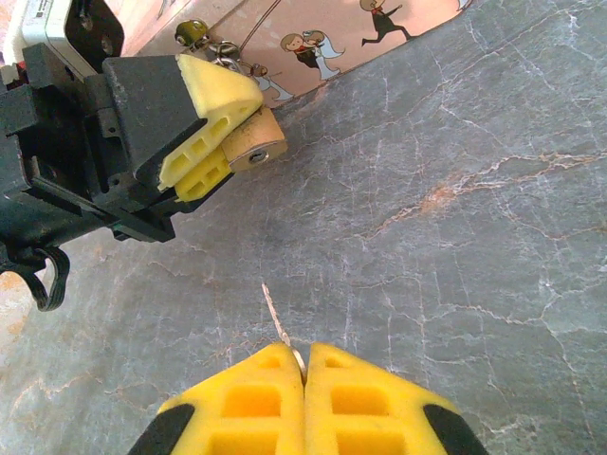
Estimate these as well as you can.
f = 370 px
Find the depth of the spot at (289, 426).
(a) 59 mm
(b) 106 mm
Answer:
a
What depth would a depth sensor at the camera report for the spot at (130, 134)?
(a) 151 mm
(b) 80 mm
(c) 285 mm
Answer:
a
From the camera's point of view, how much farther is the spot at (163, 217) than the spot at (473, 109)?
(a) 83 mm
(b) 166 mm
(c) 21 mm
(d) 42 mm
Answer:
d
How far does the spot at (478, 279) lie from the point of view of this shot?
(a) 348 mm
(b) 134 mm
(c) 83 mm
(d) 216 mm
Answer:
b
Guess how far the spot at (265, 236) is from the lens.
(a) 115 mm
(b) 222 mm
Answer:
b
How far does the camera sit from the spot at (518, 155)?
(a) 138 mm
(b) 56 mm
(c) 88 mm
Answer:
a
